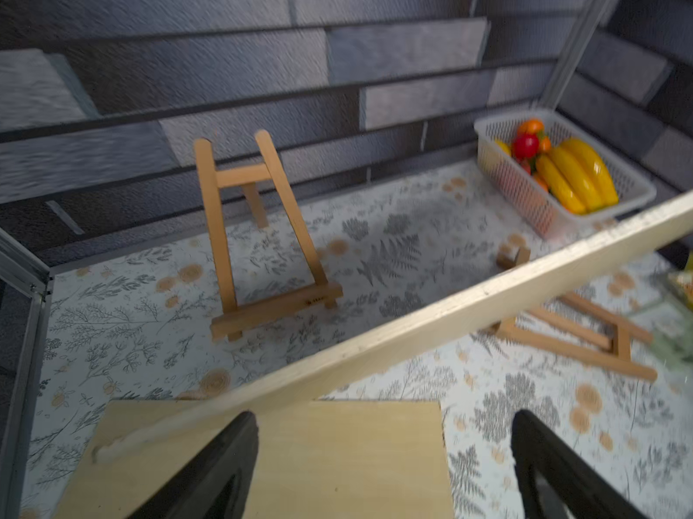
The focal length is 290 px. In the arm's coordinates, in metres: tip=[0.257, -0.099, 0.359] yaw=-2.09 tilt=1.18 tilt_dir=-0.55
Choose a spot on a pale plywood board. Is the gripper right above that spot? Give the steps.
Pale plywood board: pixel (349, 458)
Going straight down, the gripper lands at: (365, 496)
Gap right in the image ≈ -0.021 m
Gap up in the image ≈ 0.036 m
Image right, in the arm's axes = (cos(yaw), sin(yaw)) = (cos(-2.09), sin(-2.09)) = (-0.496, -0.868)
Image up, in the arm's axes = (-sin(yaw), cos(yaw)) = (0.868, -0.496)
Move = gap right · image right + gap up · image up = -0.021 · (-0.496, -0.868) + 0.036 · (0.868, -0.496) = (0.042, 0.000) m
Goal = tip + move = (0.257, -0.099) + (0.042, 0.000) = (0.299, -0.099) m
Distance to move = √(0.042² + 0.000²) = 0.042 m
Lined up (within 0.02 m)? 0.042 ≥ 0.02, so no
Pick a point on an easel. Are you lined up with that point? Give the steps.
Easel: pixel (239, 318)
Going straight down, the gripper lands at: (365, 496)
Gap right in the image ≈ -0.186 m
Gap up in the image ≈ 0.189 m
Image right, in the arm's axes = (cos(yaw), sin(yaw)) = (cos(-2.09), sin(-2.09)) = (-0.496, -0.868)
Image up, in the arm's axes = (-sin(yaw), cos(yaw)) = (0.868, -0.496)
Move = gap right · image right + gap up · image up = -0.186 · (-0.496, -0.868) + 0.189 · (0.868, -0.496) = (0.256, 0.068) m
Goal = tip + move = (0.257, -0.099) + (0.256, 0.068) = (0.513, -0.031) m
Distance to move = √(0.256² + 0.068²) = 0.265 m
Lined up (within 0.02 m)? 0.265 ≥ 0.02, so no
